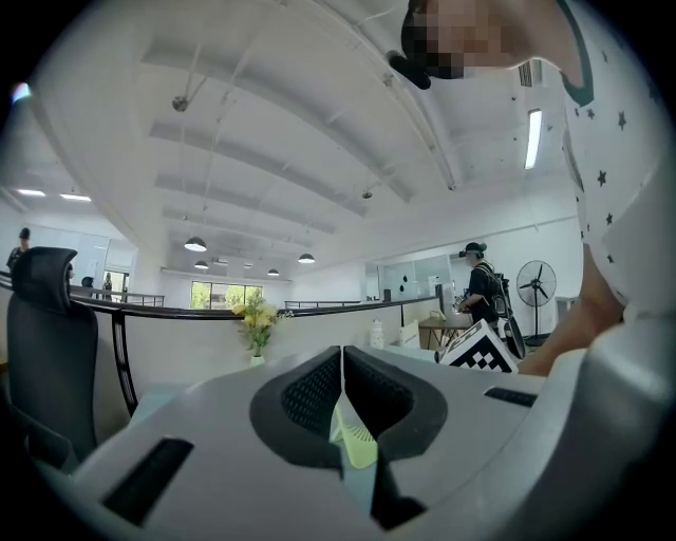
In camera coordinates, the spot at (401, 146) has a depth of 2.31 m.
Comparing the spot at (454, 161) and the spot at (222, 189), the more distant object is the spot at (222, 189).
Between the spot at (305, 210) and the spot at (265, 175), the one more in the foreground is the spot at (265, 175).
